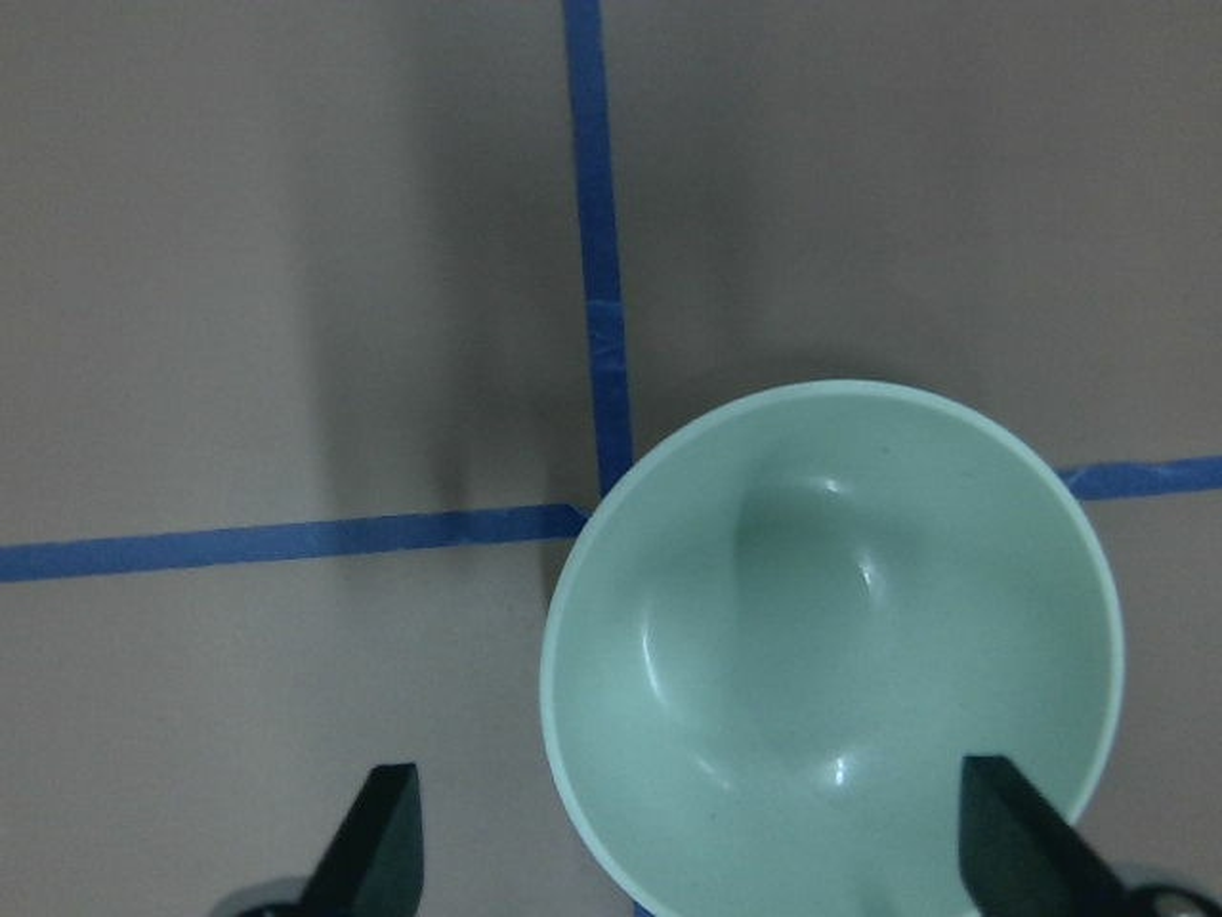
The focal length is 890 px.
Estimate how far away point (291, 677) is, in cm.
24.4
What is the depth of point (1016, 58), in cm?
24.4
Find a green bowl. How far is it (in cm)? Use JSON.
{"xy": [842, 591], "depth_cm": 24.7}
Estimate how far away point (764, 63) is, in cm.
23.8
